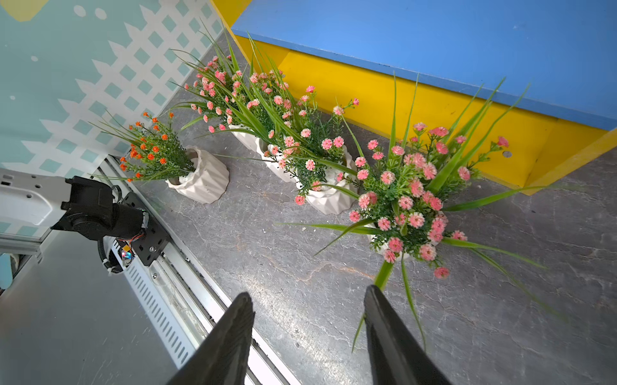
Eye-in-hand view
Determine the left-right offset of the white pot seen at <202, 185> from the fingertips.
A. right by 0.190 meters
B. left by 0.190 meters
B. left by 0.190 meters
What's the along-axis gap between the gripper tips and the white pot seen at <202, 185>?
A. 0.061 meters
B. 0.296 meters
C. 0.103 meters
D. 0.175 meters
B. 0.296 meters
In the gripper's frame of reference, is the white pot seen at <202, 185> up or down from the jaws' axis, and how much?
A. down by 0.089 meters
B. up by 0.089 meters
A. down by 0.089 meters
